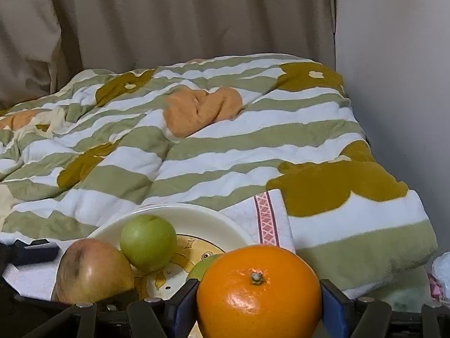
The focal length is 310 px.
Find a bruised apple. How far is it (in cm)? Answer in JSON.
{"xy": [93, 271], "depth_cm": 21.6}
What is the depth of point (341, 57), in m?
1.080
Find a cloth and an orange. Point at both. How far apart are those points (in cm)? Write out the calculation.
Cloth: pixel (89, 15), depth ~ 95.9 cm
Orange: pixel (258, 296), depth ~ 11.2 cm
Difference across the image ~ 108.6 cm
Depth difference = 95.9 - 11.2 = 84.7 cm
Straight-line distance = sqrt(difference across the image**2 + depth difference**2) = sqrt(108.6**2 + 84.7**2) = 137.7 cm
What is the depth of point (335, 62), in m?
1.159
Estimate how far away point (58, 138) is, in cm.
82.6
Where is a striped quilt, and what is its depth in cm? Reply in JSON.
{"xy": [216, 132], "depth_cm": 76.9}
